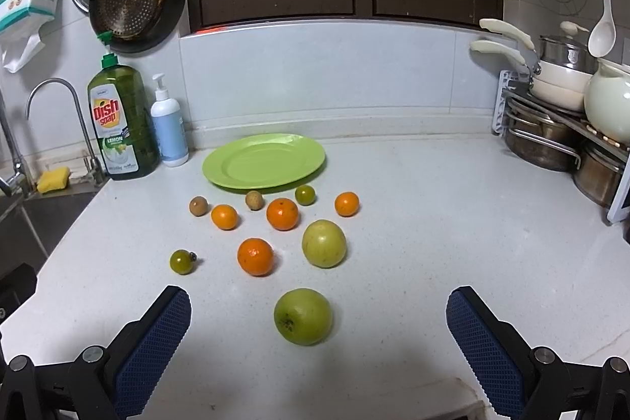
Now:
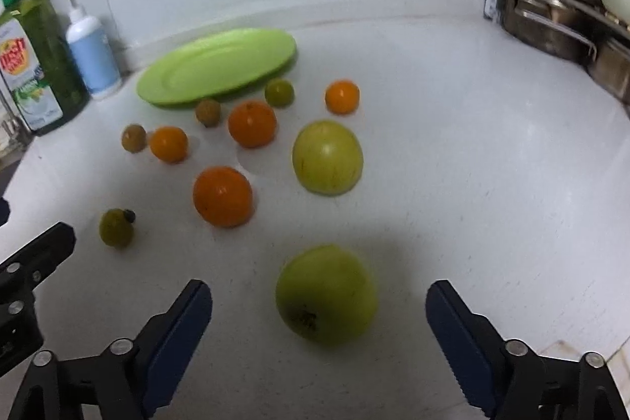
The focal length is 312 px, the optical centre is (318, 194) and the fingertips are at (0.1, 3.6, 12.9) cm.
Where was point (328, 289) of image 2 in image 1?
[300, 308]
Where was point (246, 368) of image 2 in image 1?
[248, 352]
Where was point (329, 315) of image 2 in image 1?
[299, 322]
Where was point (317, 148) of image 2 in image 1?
[316, 237]
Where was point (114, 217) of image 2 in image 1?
[182, 255]
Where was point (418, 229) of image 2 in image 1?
[373, 294]
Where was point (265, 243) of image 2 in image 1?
[277, 289]
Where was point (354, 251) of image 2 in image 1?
[329, 301]
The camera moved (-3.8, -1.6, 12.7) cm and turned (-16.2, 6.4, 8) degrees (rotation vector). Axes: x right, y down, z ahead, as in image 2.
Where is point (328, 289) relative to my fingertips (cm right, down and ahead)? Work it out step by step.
Same point in image 1: (300, 308)
Lens distortion: small
Without the rotation = (300, 308) rotated by (16.2, -6.4, -8) degrees = (276, 220)
Disparity in y = 220 − 289 = -69 px
Pixels from centre = 220 − 194 = 26 px
Depth = (focal length × move down − pixels from centre × move ahead) / disparity = (312 × (-1.6) − 26 × 12.7) / (-69) = (-499.2 − 330.2) / (-69) = -829.4 / (-69) = 12.0 cm
Right of the camera = (x − centre x) × depth / focal length = (328 − 318) × 12.0 / 312 = 0.4 cm
Down from the camera = (y − centre y) × depth / focal length = (289 − 194) × 12.0 / 312 = 3.7 cm
Offset = (right, down, depth) − fingertips = (0.4, 3.7, 12.0) − (0.1, 3.6, 12.9) = (0.3, 0.1, -0.9) cm
Would closing now pinch that exact spot? yes
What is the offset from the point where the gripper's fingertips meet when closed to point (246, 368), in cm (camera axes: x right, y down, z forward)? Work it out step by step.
Same point in image 1: (248, 352)
Lens distortion: significant, but it mostly cancels in the depth
Without the rotation = (248, 352) rotated by (16.2, -6.4, -8) degrees = (235, 265)
Disparity in y = 265 − 368 = -103 px
Pixels from centre = 265 − 194 = 71 px
Depth = (focal length × move down − pixels from centre × move ahead) / disparity = (312 × (-1.6) − 71 × 12.7) / (-103) = (-499.2 − 901.7) / (-103) = -1400.9 / (-103) = 13.6 cm
Right of the camera ≈ -3.6 cm
Down from the camera ≈ 8.7 cm
Offset = (right, down, depth) − fingertips = (-3.6, 8.7, 13.6) − (0.1, 3.6, 12.9) = (-3.7, 5.1, 0.7) cm
Would closing now pinch that exact spot? no
